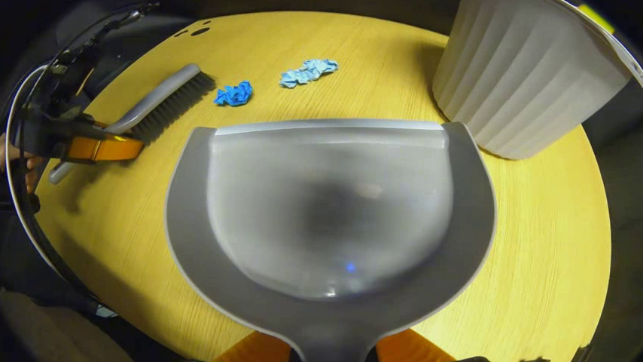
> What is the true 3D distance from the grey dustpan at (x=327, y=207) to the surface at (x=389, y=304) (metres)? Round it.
0.08 m.
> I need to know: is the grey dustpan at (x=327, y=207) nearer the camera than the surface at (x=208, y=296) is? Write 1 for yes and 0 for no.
0
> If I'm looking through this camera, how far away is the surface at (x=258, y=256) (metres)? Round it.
0.15 m.
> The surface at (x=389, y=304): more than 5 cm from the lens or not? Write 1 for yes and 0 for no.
1
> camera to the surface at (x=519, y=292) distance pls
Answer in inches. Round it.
6 in.
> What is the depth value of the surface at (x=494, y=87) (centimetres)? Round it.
16 cm.
